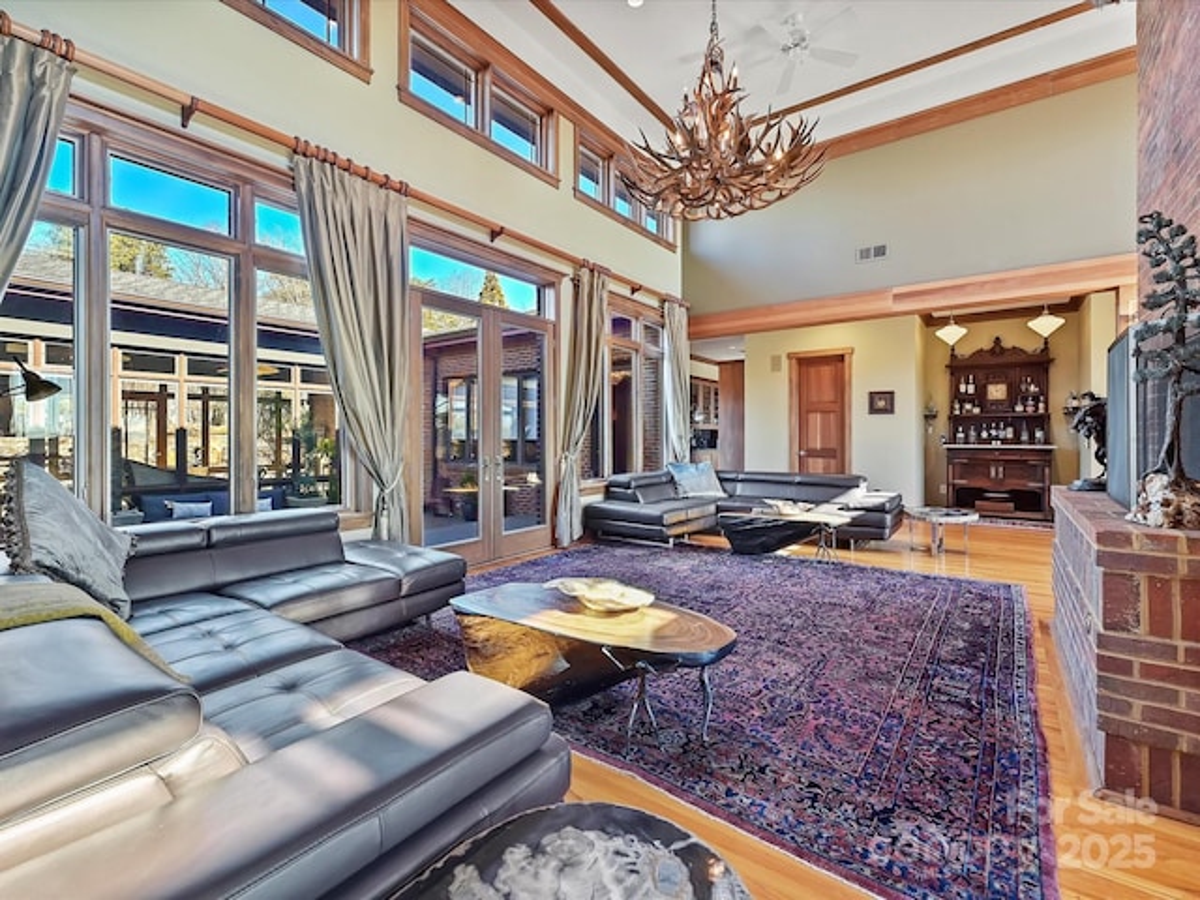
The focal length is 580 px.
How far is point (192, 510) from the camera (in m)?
3.512
